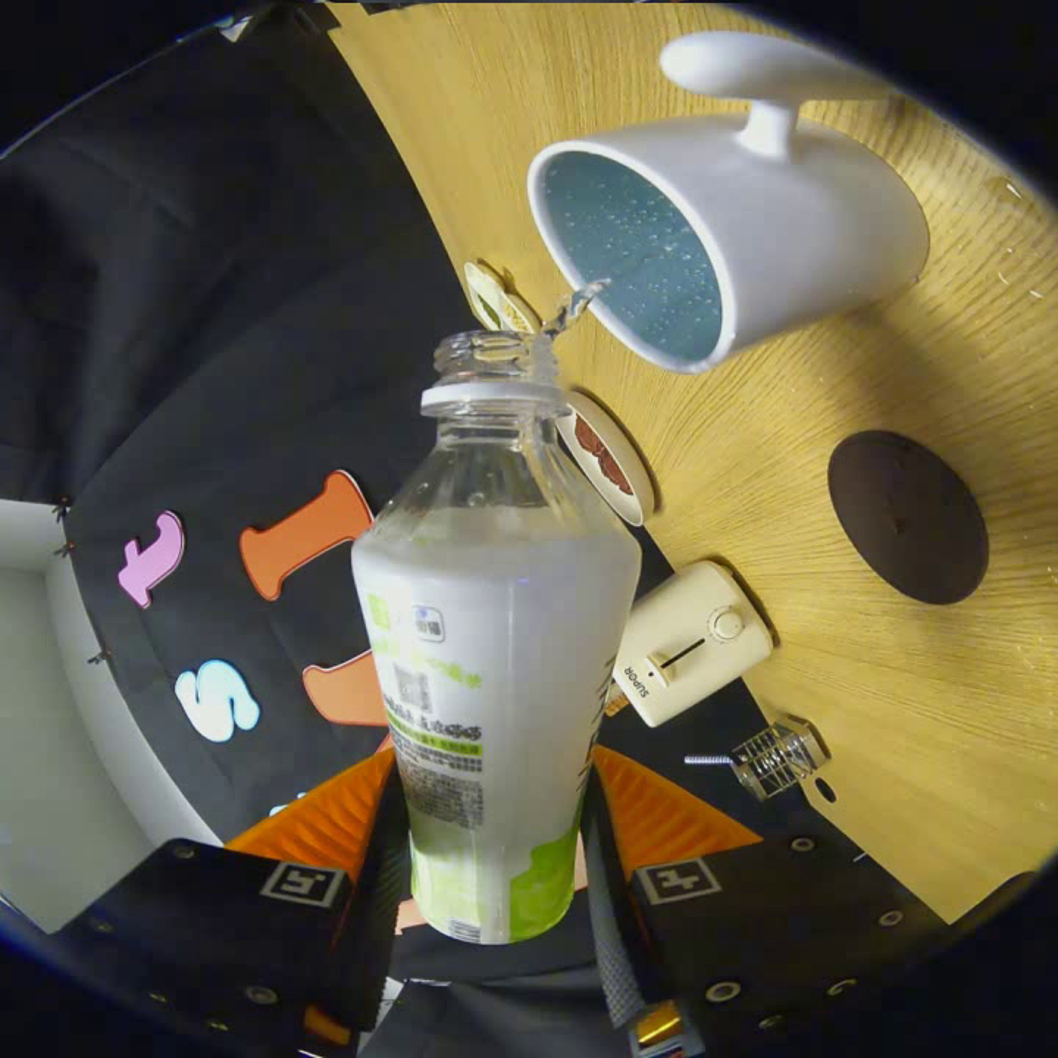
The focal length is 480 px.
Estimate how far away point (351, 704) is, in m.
0.748
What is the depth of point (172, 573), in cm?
88.8
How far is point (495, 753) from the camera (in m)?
0.089
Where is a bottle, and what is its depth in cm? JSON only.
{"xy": [498, 548], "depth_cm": 8.0}
